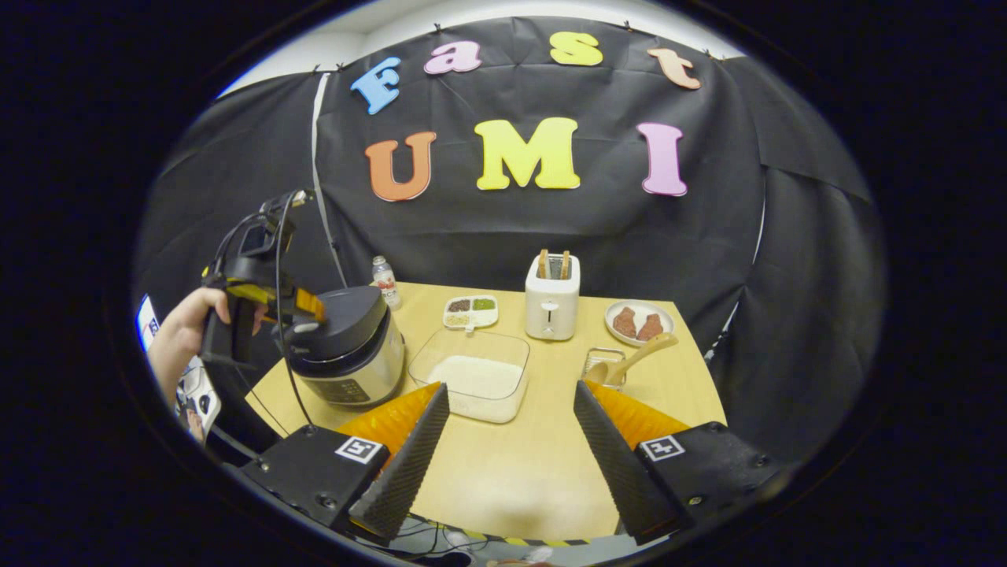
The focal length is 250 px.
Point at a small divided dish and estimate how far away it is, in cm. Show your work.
Pixel: (470, 311)
Edge pixels: (443, 315), (499, 311)
Apparent size = sqrt((499 - 443)**2 + (315 - 311)**2) = 56 px
Real size ~ 16.3 cm
Distance from the camera = focal length * real size / apparent size = 250 * 16.3 / 56 = 72.8 cm
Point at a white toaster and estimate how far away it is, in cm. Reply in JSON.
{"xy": [552, 307], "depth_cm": 55.1}
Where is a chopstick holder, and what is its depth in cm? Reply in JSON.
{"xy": [604, 366], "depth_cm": 40.4}
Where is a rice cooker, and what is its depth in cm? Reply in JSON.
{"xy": [346, 346], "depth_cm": 31.9}
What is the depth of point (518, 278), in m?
0.933
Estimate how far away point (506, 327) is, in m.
0.669
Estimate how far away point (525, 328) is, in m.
0.659
